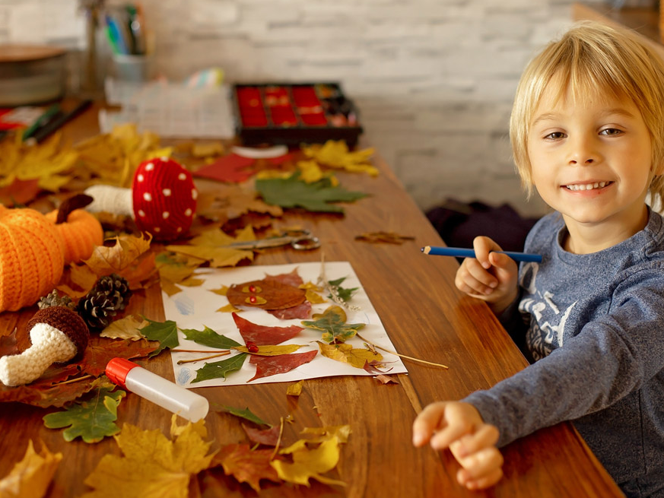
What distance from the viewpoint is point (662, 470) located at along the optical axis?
92cm

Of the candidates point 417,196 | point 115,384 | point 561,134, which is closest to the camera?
point 115,384

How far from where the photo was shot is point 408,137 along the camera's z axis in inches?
88.6

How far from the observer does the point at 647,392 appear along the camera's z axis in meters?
0.89

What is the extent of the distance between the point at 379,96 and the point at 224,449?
1.63 metres

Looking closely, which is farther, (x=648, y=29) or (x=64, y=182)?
(x=648, y=29)

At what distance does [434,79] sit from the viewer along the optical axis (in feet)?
7.15

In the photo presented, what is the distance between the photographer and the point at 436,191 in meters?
2.32

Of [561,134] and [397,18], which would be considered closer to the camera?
[561,134]

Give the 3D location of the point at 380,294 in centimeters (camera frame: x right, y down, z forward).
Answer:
(6, 6, 102)

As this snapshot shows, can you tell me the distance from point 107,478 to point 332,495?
190mm

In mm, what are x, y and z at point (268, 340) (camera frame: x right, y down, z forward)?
(-74, 107, 898)

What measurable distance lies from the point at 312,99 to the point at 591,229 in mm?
982

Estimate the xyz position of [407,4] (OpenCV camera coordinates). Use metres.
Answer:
(0.21, -0.67, 2.09)

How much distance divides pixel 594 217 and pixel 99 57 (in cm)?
153

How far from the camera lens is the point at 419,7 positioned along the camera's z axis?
210 centimetres

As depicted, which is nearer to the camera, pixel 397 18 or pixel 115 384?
pixel 115 384

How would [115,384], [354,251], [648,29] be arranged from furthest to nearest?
[648,29], [354,251], [115,384]

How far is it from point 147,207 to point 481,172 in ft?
4.58

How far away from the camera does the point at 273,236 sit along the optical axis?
1206 millimetres

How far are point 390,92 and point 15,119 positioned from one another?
3.23 ft

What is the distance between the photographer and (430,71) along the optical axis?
217 centimetres

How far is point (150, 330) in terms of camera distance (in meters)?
0.91
